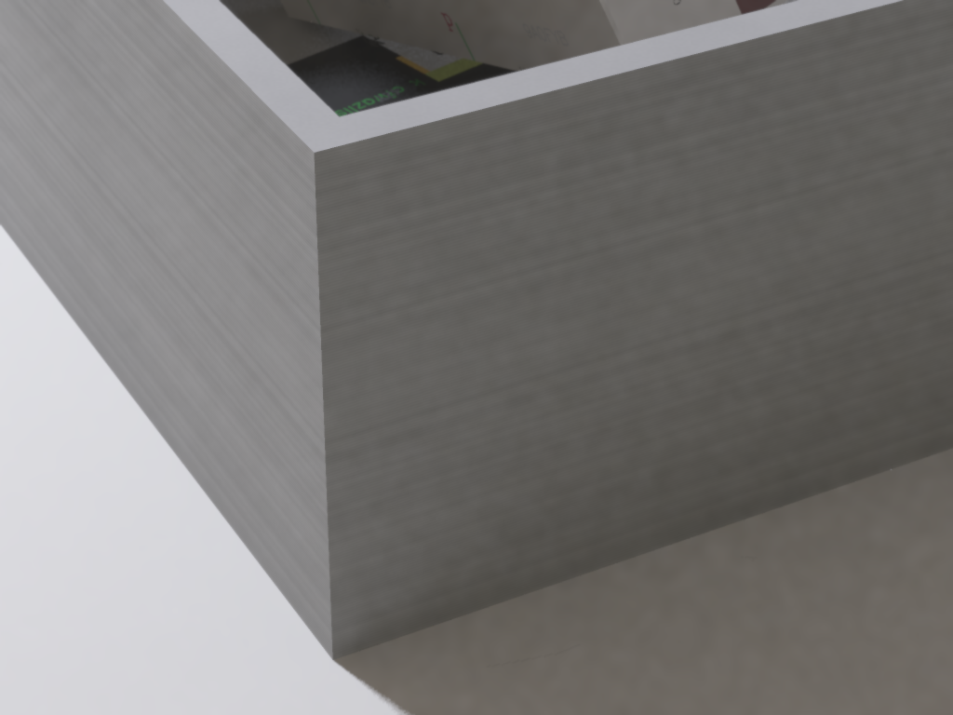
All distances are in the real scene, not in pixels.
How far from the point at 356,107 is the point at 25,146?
0.104 metres

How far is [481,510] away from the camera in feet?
1.826

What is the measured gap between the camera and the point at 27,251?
0.685 metres

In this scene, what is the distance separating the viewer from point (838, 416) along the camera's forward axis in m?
0.595

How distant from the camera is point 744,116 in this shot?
1.763 ft

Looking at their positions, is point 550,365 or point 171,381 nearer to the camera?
point 550,365

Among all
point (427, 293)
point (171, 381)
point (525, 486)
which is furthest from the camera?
point (171, 381)

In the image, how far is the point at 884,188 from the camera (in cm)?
56.7

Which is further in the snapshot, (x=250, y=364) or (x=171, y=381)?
(x=171, y=381)

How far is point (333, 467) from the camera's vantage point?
1.742 ft

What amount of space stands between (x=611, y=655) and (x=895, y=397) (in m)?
0.094

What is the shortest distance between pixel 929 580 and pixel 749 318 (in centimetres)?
7.0

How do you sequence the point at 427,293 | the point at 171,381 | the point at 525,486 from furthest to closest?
the point at 171,381 → the point at 525,486 → the point at 427,293

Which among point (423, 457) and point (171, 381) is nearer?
point (423, 457)

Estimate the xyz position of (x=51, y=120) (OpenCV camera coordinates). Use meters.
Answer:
(-0.100, -0.056, 0.635)

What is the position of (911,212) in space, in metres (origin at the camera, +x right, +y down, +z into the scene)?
(0.093, -0.031, 0.574)

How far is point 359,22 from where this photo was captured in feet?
2.456

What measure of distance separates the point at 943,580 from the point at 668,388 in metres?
0.074

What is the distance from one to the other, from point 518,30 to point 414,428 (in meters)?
0.156

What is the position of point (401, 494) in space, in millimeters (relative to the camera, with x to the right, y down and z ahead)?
(-15, 28, 544)

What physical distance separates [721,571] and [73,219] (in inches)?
7.02

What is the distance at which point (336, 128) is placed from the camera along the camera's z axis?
49.8cm

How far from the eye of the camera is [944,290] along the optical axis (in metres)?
0.592
